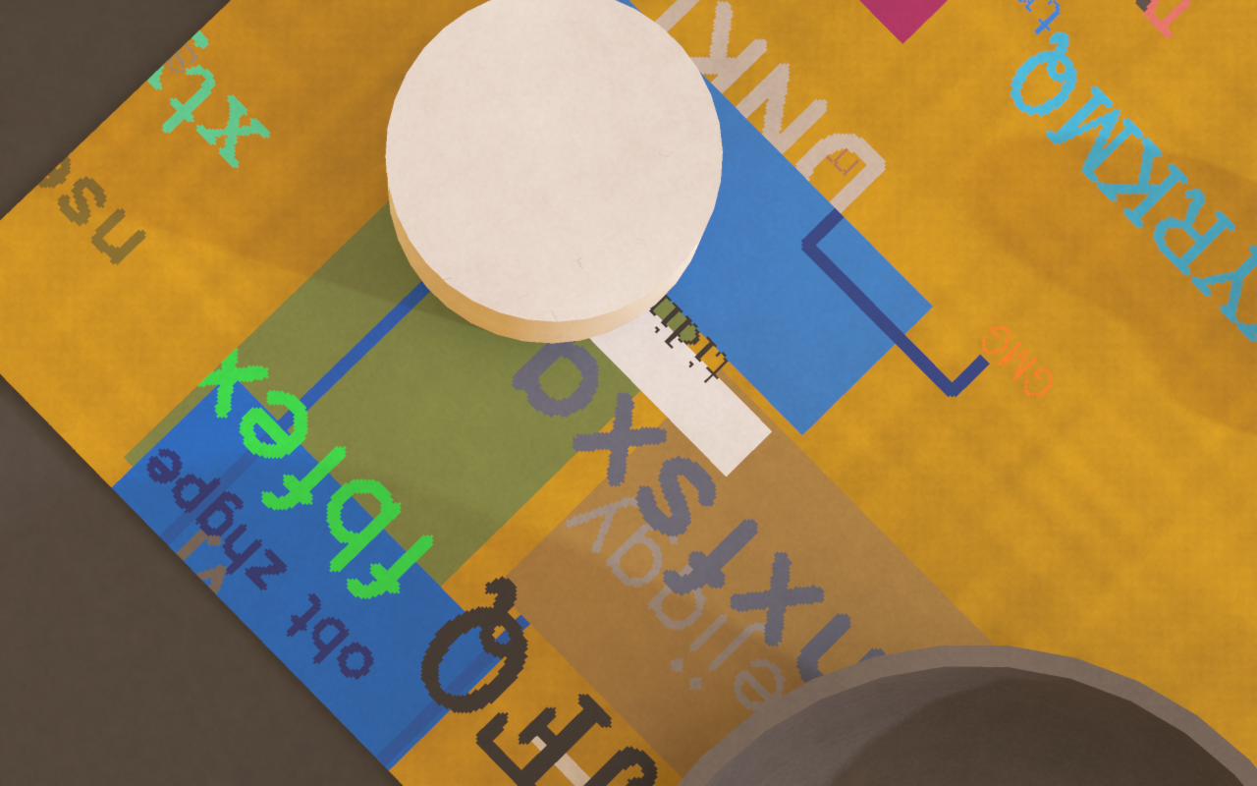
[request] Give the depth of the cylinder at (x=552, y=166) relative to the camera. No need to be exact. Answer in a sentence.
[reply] The z-distance from the camera to the cylinder at (x=552, y=166) is 25 inches.
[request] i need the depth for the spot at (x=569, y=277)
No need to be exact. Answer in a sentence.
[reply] The distance between the lens and the spot at (x=569, y=277) is 25 inches.
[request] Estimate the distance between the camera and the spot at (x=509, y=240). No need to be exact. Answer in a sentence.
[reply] The estimated depth of the spot at (x=509, y=240) from the camera is 25 inches.
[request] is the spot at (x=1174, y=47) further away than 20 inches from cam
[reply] Yes
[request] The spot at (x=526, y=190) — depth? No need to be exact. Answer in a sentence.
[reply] Seen from the camera, the spot at (x=526, y=190) lies at a depth of 25 inches.
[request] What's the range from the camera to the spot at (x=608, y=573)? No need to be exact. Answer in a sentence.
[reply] The spot at (x=608, y=573) lies at roughly 26 inches from the camera.
